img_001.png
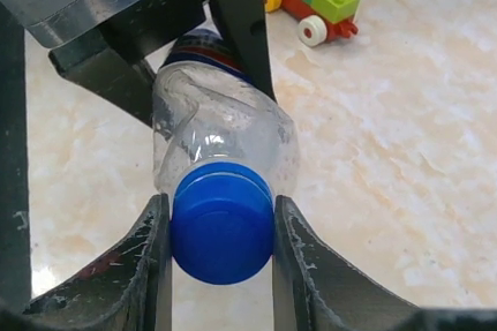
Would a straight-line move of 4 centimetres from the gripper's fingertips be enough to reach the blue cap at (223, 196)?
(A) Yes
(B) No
(A)
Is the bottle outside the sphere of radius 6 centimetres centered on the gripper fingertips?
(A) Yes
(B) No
(B)
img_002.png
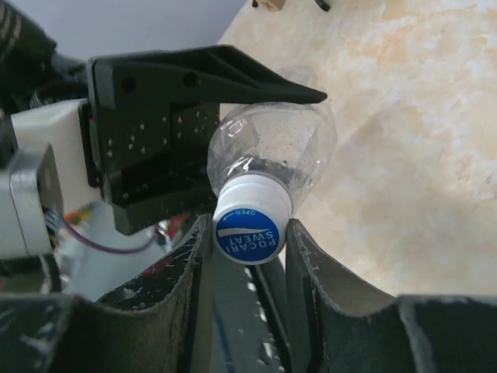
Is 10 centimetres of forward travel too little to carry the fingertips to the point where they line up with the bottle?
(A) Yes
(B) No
(B)
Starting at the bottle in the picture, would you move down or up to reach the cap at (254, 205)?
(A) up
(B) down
(B)
